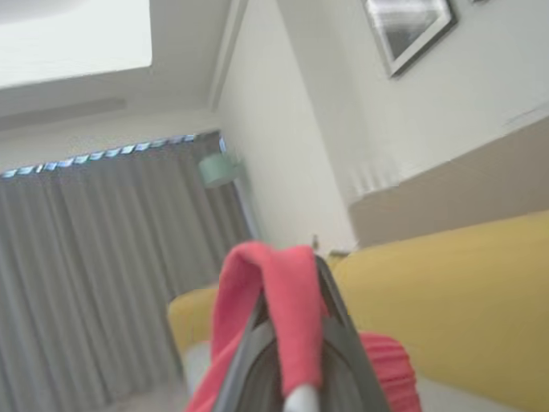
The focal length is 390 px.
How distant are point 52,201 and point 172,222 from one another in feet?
3.244

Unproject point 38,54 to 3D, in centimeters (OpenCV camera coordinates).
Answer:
(-144.1, -92.9, 252.1)

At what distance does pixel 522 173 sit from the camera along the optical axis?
1.005 meters

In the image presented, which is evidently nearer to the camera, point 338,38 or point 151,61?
point 338,38

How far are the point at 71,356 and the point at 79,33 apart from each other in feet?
7.886

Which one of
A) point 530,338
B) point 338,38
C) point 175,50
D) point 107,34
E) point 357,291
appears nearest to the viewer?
point 530,338

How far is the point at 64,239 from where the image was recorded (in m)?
3.359

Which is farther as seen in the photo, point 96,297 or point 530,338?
point 96,297

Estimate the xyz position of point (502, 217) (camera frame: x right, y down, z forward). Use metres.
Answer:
(0.657, 0.031, 1.089)

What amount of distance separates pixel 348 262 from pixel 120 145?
2.809 metres

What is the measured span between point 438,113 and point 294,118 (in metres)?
0.868

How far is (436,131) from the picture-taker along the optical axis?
162.5 cm

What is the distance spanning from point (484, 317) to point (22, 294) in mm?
3455

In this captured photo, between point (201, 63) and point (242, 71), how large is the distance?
0.552 meters

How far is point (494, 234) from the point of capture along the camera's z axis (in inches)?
33.45

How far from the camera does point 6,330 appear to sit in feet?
10.122

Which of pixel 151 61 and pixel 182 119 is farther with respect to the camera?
pixel 182 119

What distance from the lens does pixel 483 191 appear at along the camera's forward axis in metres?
1.138

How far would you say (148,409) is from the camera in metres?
2.658

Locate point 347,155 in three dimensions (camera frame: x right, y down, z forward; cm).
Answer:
(36.9, -25.3, 198.8)

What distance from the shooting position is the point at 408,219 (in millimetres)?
1514

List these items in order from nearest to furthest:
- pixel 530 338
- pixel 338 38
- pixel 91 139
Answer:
pixel 530 338, pixel 338 38, pixel 91 139

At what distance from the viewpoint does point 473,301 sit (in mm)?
835
